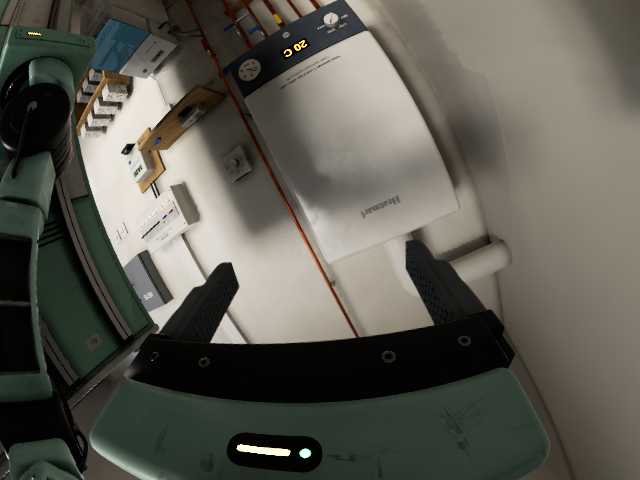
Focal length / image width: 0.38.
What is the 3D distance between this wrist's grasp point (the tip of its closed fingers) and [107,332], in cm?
43.5

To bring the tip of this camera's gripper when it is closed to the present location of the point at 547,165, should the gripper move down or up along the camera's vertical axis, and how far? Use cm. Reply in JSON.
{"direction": "up", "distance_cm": 16.2}

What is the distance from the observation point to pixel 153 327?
1.304 feet

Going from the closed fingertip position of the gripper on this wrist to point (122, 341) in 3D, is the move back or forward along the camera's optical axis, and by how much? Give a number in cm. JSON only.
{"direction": "forward", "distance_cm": 15.5}

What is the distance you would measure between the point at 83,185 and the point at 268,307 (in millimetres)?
989

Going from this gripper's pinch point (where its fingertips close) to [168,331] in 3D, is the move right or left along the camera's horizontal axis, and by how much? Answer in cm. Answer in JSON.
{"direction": "left", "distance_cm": 6.6}

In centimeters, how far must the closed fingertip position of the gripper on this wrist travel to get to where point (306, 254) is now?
89.4

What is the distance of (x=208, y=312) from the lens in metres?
0.115

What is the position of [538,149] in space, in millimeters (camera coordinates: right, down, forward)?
(432, -179, 323)

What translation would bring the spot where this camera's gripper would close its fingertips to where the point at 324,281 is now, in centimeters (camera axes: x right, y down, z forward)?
(2.1, 16.6, 91.1)

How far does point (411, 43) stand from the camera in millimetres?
621

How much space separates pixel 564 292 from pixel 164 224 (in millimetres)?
1542

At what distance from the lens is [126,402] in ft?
0.135

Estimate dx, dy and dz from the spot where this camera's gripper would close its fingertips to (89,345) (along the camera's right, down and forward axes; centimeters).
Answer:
(-39.1, 16.3, 10.4)

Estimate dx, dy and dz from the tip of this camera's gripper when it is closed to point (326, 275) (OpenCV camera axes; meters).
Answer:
(0.028, 0.129, 0.844)

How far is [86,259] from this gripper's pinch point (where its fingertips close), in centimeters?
43.0

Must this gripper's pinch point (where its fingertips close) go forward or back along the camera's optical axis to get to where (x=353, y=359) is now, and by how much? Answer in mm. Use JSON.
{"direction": "back", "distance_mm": 97}

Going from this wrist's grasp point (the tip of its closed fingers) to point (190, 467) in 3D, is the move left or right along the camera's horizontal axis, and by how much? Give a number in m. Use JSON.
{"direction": "left", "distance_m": 0.024}

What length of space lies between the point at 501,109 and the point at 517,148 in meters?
0.095

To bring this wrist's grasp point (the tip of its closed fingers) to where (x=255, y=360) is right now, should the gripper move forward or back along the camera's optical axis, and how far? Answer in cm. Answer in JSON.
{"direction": "back", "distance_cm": 9.3}
